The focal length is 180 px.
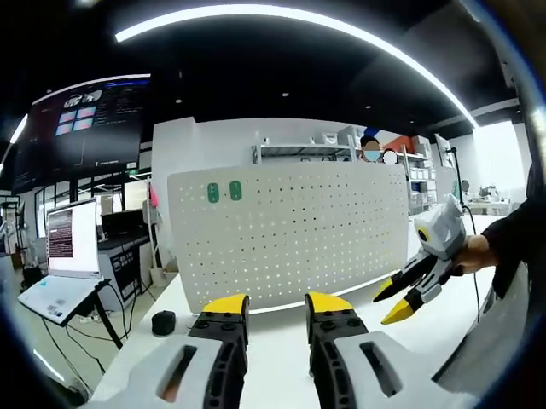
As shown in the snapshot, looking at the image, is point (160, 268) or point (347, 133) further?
point (347, 133)

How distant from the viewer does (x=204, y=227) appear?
1.278ft

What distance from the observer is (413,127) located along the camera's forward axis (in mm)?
3210

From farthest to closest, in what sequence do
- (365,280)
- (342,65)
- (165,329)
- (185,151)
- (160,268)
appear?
(185,151) → (160,268) → (342,65) → (365,280) → (165,329)

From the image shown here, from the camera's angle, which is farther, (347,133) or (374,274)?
(347,133)

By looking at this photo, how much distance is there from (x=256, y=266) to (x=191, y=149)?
110.88 inches

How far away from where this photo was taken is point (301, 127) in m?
3.121

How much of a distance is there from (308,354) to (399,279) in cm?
20.9

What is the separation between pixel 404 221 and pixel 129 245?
251.5 centimetres

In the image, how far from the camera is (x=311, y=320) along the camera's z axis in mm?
77

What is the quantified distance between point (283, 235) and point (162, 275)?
2.473 m

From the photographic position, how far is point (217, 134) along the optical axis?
278.5 cm

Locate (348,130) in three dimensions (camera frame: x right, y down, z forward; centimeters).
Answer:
(125.6, -135.1, 270.8)

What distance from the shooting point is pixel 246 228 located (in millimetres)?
407

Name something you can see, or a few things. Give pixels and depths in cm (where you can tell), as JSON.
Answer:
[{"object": "laptop", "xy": [68, 256]}, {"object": "white table", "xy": [281, 358], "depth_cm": 24.7}, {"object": "white pegboard mounting plate", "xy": [290, 230], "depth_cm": 42.5}]

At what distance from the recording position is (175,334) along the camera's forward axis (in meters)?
0.300

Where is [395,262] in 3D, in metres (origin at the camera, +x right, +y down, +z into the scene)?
(0.410, 0.179, 0.498)

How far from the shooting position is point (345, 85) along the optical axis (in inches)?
84.28
